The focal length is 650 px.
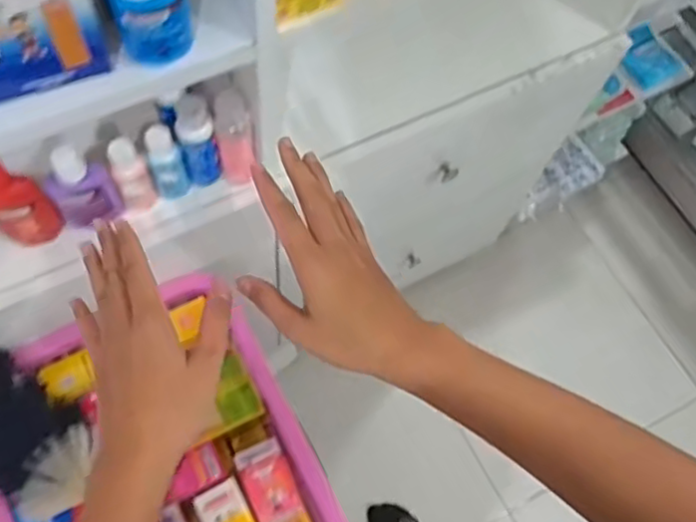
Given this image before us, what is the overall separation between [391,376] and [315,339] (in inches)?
2.00

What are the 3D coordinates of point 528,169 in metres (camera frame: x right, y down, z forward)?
(0.343, -0.175, 1.256)

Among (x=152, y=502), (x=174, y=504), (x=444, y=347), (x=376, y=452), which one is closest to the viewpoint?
(x=152, y=502)

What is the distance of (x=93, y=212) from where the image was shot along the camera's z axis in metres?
0.652

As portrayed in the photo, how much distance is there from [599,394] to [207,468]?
0.997 metres

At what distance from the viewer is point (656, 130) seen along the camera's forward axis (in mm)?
1442

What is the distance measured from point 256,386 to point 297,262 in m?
0.376

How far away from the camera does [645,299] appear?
145.9 centimetres

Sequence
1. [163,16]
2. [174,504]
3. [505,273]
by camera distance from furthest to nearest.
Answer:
[505,273]
[174,504]
[163,16]

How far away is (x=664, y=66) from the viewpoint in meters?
1.264

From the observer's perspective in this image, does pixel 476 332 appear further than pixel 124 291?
Yes

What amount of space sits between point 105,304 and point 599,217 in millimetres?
1348

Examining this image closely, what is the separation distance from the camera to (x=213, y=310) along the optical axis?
0.408m

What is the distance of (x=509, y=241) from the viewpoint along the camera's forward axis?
4.555 feet

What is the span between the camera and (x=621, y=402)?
55.71 inches

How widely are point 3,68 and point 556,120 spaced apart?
0.894 metres

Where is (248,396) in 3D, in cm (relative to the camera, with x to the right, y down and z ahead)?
(-11.5, 15.6, 75.1)

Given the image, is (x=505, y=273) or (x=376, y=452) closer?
(x=376, y=452)

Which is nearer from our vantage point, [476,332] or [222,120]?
[222,120]

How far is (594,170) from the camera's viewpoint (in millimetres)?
1441

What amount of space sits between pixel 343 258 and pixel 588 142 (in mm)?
1175

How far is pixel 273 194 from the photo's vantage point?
0.422 metres

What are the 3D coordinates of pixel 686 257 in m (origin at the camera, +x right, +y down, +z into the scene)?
(0.756, -0.009, 1.490)
